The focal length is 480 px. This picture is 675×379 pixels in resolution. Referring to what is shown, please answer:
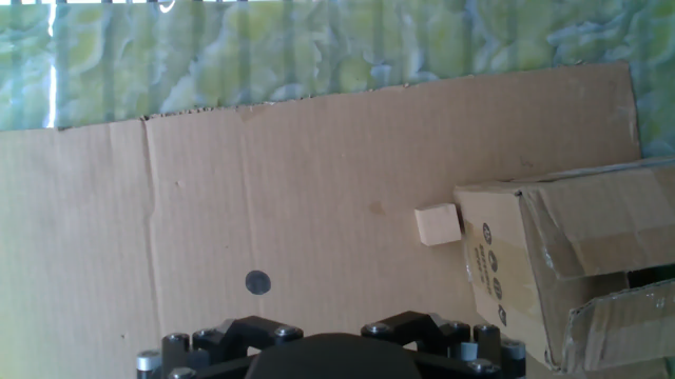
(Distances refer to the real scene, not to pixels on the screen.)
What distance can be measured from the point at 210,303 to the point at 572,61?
1.217ft

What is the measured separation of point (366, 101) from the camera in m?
0.405

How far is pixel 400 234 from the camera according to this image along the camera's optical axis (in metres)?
0.404

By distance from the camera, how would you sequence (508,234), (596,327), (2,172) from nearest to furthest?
(596,327), (508,234), (2,172)

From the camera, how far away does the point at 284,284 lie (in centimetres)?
40.3

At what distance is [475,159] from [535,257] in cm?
15.3

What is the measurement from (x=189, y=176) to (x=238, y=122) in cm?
6.1

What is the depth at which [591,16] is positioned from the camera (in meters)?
0.412

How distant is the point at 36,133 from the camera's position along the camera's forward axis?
0.400 meters

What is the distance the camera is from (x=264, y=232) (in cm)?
40.2

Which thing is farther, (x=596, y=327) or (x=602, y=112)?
(x=602, y=112)

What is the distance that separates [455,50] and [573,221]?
204 millimetres

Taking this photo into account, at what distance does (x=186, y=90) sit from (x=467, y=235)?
0.264 m

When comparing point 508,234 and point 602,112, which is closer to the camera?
point 508,234

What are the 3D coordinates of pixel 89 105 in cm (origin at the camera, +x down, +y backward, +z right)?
(-6.7, -40.5, -21.2)

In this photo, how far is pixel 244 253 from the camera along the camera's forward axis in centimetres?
40.2

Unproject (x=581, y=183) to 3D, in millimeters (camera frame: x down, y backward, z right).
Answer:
(-1, -267, 134)

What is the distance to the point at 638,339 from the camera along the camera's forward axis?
258 mm

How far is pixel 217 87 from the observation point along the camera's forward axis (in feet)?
1.335

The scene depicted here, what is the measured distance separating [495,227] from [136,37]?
0.327 m

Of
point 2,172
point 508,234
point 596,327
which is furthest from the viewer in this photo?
point 2,172

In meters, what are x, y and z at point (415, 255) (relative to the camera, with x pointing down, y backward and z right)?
(0.059, -0.404, 0.063)

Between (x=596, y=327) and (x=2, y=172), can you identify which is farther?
(x=2, y=172)
